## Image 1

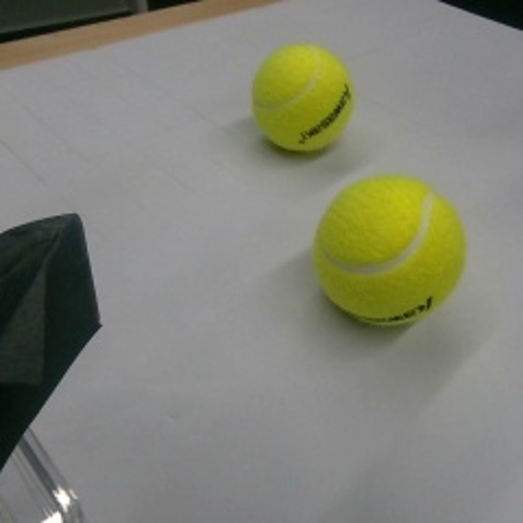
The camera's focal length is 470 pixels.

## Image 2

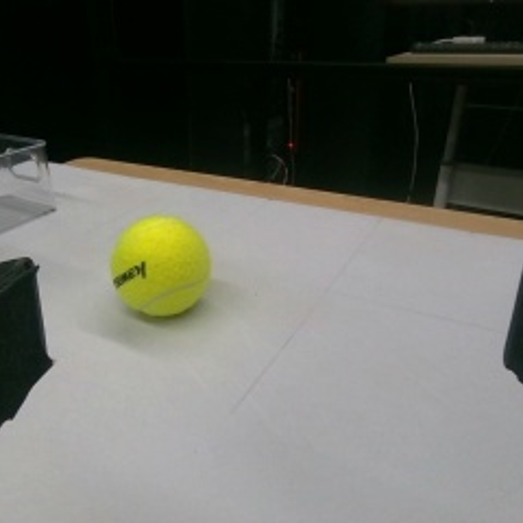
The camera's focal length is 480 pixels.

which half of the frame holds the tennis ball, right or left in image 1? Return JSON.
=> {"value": "right"}
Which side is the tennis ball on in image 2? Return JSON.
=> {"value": "left"}
